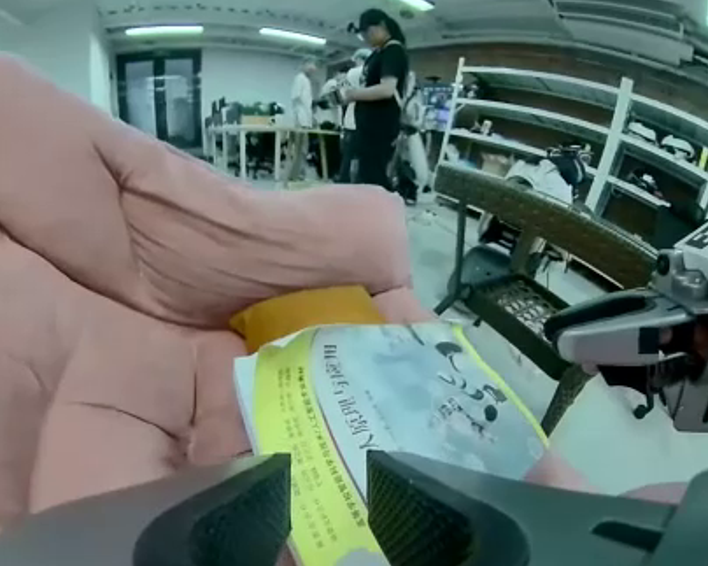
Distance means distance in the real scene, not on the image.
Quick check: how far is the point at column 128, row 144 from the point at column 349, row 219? approximately 0.288 m
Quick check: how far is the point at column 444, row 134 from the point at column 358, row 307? approximately 3.935 m
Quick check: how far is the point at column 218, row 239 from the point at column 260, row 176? approximately 4.076 m
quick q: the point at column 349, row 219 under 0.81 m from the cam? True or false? true
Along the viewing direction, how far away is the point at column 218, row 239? approximately 0.276 m
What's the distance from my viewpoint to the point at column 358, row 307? approximately 0.328 m
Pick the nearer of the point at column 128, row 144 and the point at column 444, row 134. the point at column 128, row 144
